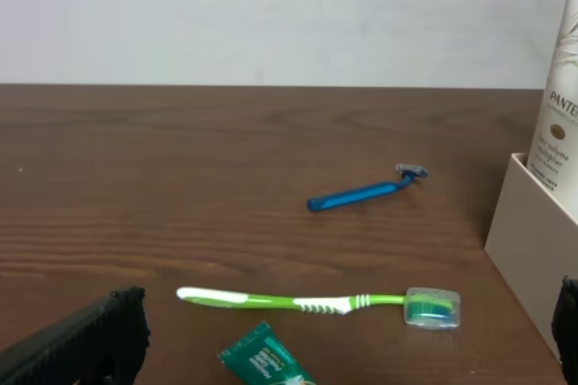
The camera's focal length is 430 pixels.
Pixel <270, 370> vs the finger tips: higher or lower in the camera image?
lower
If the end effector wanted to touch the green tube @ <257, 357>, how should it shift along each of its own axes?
left: 49 mm, down: 146 mm and forward: 101 mm
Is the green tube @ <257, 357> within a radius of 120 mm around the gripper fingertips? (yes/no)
no
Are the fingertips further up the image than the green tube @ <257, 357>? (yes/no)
yes
